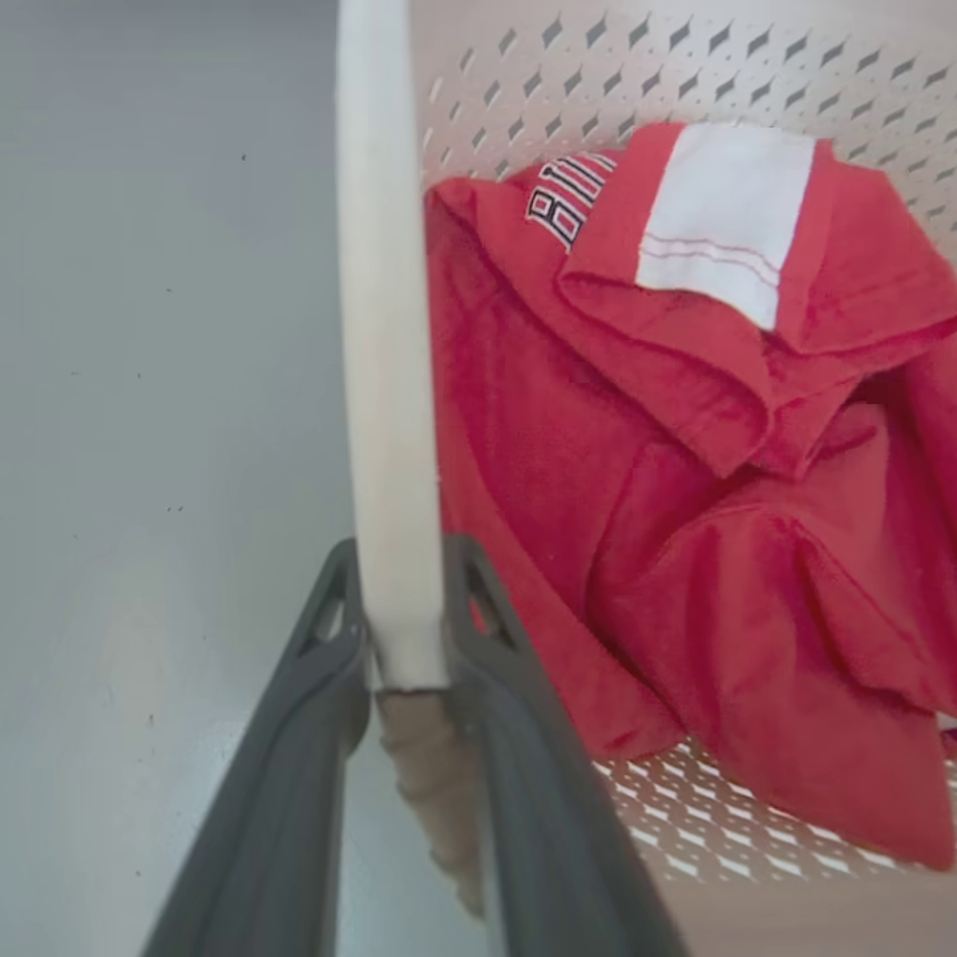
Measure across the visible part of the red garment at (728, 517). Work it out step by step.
True span ≈ 17.8 cm
Endpoints: (690, 127), (756, 792)
Span in pixels = √((756 - 690)² + (792 - 127)²) = 668 px
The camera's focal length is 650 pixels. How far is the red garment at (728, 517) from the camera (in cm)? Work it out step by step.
Depth = focal length · true span / span in pixels = 650 · 17.8 / 668 = 17.3 cm
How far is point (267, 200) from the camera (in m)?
0.230
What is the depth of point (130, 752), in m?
0.195
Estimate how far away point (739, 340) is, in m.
0.161
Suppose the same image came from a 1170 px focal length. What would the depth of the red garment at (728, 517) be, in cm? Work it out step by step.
Depth = focal length · true span / span in pixels = 1170 · 17.8 / 668 = 31.2 cm
